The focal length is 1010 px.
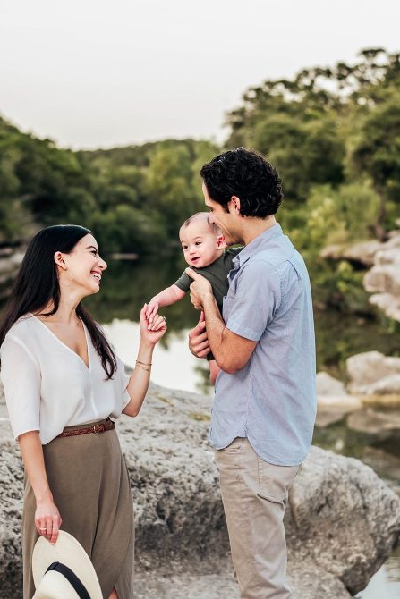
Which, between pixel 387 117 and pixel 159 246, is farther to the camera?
pixel 159 246

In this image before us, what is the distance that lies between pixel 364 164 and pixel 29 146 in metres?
41.2

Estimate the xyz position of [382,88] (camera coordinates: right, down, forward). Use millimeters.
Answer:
(8384, -9720, 46330)

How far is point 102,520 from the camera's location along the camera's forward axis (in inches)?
134

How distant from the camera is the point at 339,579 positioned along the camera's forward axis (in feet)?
19.0

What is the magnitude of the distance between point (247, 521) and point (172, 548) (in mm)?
2101

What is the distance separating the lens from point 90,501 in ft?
11.0

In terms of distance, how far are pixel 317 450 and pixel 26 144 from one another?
221ft

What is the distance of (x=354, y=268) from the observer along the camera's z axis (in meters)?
34.6

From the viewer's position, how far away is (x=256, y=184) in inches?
133

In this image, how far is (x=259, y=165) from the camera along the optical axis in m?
3.35

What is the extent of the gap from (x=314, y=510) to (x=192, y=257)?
8.64 ft

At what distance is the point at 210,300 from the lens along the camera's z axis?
339 cm

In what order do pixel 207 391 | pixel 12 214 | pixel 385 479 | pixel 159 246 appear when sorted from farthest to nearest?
pixel 159 246 → pixel 12 214 → pixel 207 391 → pixel 385 479

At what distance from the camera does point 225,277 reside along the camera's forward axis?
3548mm

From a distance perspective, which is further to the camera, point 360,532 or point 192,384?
point 192,384

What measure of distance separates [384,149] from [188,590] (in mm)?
29365

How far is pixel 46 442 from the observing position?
3321 mm

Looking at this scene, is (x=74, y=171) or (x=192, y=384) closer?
(x=192, y=384)

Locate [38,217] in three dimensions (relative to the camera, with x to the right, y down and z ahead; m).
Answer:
(-10.32, -5.22, 64.15)

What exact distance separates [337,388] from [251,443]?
12.8m

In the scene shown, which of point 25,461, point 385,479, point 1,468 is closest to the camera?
point 25,461

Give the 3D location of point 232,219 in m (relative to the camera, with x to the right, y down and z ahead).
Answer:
(0.11, -0.27, 3.44)
